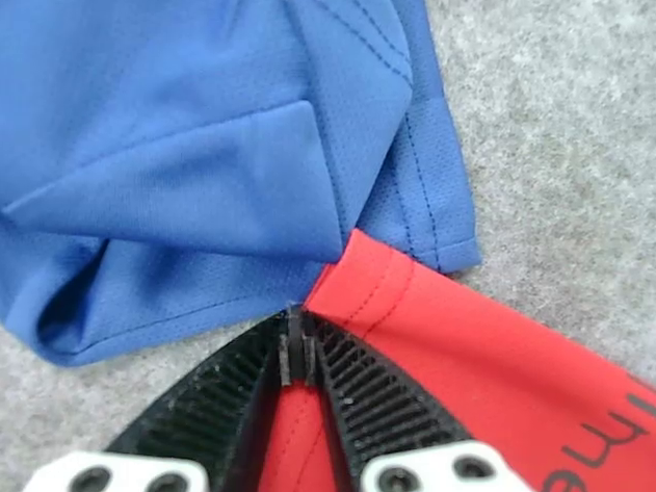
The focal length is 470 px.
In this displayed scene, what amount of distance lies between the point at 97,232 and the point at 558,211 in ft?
0.40

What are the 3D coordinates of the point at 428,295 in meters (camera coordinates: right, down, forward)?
(0.024, 0.012, 0.113)

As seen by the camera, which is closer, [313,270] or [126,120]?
[126,120]

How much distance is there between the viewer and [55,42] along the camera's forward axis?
91mm

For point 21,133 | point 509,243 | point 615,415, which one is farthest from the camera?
point 509,243

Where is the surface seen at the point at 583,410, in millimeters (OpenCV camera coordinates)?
(61, 39, 115)

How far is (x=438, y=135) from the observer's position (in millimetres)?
128

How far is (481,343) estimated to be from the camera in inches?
4.45

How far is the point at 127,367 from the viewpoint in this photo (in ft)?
0.40

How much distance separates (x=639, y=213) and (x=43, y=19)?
0.514 ft

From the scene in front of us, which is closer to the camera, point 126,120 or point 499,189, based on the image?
point 126,120

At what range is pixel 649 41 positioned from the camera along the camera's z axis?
0.466ft

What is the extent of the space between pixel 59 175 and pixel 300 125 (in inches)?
1.95

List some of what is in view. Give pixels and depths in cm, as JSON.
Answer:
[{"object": "red shirt", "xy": [496, 360], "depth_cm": 11.4}, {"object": "blue shirt", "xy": [204, 151], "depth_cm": 9.5}]

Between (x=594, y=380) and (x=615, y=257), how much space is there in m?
0.04

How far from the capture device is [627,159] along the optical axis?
139 millimetres

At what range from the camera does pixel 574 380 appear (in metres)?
0.11

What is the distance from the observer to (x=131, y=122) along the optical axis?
0.10 m
